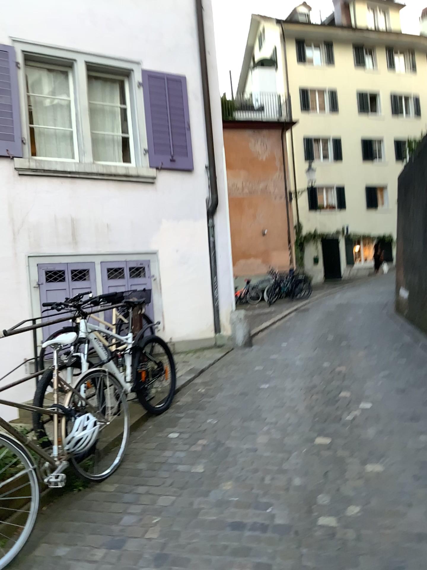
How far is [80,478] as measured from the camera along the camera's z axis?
2.87 meters

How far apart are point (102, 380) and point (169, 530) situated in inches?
44.8

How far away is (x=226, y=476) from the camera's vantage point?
291cm

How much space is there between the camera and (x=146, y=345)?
416 centimetres

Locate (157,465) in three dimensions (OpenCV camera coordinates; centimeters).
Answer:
(-36, 122, 312)

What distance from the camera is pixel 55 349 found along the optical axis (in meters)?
2.94

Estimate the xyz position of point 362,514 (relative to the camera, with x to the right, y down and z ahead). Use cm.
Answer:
(76, 120, 242)

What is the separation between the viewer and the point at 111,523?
8.05ft

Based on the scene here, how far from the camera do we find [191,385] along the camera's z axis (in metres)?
4.91

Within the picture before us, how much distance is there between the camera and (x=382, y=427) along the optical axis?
3521mm

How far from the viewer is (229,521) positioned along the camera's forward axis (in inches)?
95.7

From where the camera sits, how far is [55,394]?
2971mm

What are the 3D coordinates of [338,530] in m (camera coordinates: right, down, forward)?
(0.61, 1.21, 2.29)

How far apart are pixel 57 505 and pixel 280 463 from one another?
1362 millimetres
